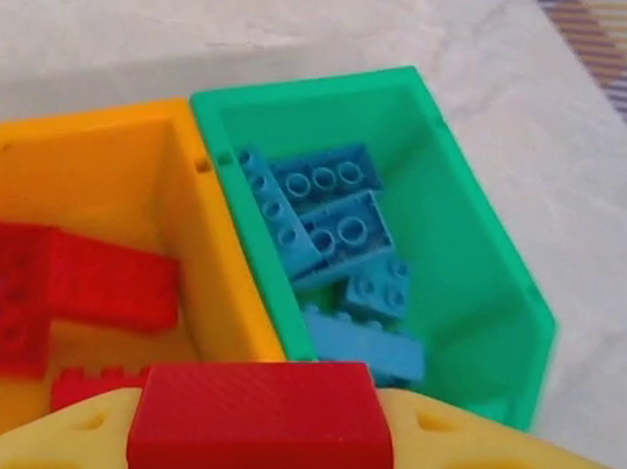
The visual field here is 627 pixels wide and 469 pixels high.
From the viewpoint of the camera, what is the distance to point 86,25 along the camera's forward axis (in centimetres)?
36.1

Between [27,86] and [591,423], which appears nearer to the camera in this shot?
[27,86]

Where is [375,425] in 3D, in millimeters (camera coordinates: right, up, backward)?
(6, -20, -71)

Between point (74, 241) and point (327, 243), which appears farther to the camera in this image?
point (327, 243)

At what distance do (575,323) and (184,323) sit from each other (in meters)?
0.230

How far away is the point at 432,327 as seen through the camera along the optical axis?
0.343 metres

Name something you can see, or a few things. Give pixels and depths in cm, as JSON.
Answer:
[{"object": "red brick", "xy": [258, 422], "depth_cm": 7.0}, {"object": "green bin", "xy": [309, 89], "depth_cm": 29.5}]

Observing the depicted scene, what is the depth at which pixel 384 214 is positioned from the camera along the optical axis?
35.2 centimetres

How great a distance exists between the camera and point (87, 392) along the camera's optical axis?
24.9 centimetres

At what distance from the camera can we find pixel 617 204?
17.64 inches

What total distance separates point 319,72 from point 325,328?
0.183 m

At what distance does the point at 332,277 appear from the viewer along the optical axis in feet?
1.031

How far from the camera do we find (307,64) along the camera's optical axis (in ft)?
1.330

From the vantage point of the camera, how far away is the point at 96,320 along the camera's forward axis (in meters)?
0.269

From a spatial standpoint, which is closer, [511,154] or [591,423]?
[591,423]

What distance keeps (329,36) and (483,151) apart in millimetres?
126

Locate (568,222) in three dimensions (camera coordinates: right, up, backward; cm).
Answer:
(16.2, 0.9, -42.6)

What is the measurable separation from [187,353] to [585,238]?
267 millimetres
